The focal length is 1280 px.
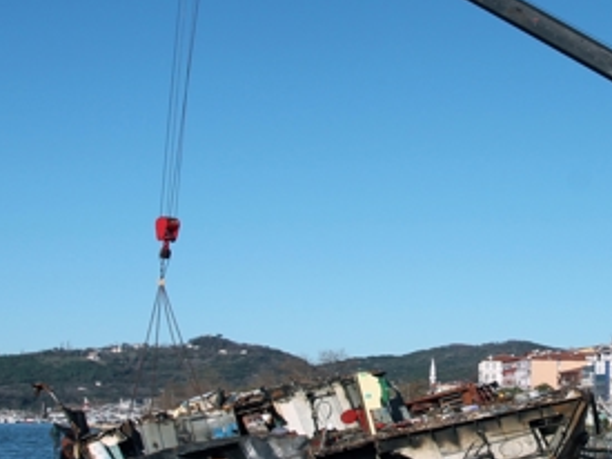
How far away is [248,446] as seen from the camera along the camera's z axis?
23731 millimetres

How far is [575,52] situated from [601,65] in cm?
53

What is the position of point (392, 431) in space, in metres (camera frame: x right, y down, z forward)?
(1.65, 3.82, 24.25)

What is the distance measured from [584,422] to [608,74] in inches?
297

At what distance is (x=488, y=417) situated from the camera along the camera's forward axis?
79.9 feet

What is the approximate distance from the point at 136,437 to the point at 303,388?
3738 mm

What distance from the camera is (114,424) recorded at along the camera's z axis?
29.9 meters

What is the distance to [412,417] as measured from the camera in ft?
94.1

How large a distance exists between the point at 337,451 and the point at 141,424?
5318 millimetres

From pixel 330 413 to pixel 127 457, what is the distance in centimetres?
455

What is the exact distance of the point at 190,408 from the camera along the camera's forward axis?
28423mm

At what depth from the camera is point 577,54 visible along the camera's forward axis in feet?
71.1

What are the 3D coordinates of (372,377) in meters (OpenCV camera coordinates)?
(1.41, 3.12, 27.03)

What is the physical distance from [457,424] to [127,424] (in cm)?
778

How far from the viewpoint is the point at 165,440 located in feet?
87.1

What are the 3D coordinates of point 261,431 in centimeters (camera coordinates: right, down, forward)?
(-91, 421, 2707)

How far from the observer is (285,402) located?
2767 centimetres

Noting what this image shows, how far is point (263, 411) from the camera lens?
91.2 feet
